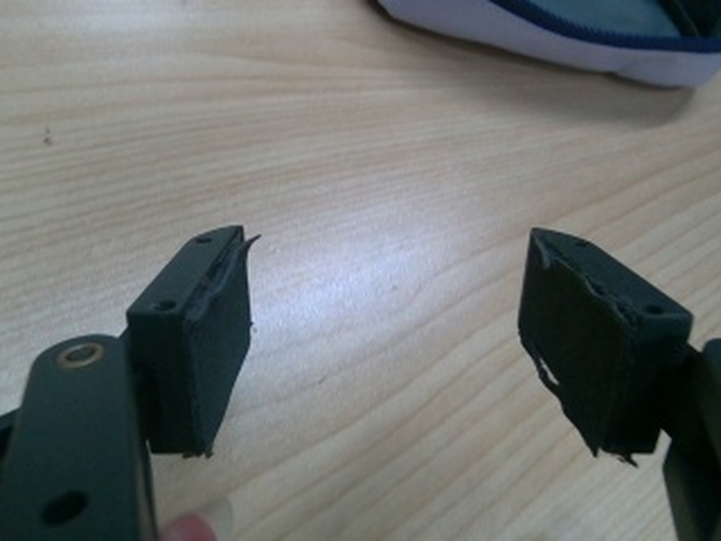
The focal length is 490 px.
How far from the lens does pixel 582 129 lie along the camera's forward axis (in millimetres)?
230

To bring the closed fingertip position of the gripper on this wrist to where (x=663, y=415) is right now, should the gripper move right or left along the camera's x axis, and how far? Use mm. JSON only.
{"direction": "right", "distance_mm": 44}

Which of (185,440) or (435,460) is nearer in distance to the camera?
(185,440)

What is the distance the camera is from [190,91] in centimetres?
16.2

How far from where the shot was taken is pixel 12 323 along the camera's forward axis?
4.52 inches

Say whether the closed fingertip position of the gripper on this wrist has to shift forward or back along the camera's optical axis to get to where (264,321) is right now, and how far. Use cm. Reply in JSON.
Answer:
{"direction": "forward", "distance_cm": 2.8}

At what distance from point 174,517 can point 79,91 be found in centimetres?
12.5

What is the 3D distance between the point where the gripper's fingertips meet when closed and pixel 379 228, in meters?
0.057

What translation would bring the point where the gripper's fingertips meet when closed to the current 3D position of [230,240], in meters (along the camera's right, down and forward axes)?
(-0.029, -0.001, -0.011)

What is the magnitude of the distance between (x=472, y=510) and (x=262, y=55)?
167mm

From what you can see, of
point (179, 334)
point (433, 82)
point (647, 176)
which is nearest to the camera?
point (179, 334)

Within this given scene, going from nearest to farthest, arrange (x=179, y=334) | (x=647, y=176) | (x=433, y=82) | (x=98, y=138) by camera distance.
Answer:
(x=179, y=334) → (x=98, y=138) → (x=433, y=82) → (x=647, y=176)

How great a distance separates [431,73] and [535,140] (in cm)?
5.4

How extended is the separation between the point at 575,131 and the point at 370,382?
16.3 cm

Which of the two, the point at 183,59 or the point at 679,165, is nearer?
the point at 183,59

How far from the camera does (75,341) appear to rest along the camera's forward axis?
7.4cm

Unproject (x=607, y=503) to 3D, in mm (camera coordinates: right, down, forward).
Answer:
(75, 71, 147)

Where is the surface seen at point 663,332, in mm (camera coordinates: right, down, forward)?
(45, 9, 72)

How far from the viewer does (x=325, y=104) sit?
18.1cm

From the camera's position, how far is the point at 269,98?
173mm

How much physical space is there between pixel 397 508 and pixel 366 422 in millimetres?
23

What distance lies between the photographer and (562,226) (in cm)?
19.5

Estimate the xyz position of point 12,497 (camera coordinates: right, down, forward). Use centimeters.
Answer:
(-3.6, 2.3, 4.9)

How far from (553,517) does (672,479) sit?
0.079m

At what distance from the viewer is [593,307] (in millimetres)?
81

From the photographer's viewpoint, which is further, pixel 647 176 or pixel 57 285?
pixel 647 176

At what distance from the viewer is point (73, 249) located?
0.416 ft
